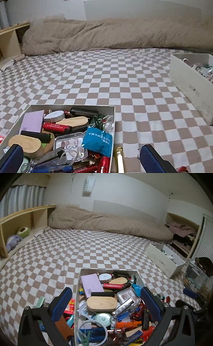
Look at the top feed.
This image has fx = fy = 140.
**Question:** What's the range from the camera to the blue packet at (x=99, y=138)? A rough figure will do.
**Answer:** 0.27 metres.

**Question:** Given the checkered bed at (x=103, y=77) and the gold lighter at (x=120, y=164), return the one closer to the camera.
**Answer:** The gold lighter.

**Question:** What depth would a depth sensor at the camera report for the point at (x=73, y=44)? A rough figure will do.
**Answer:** 1.01 metres.

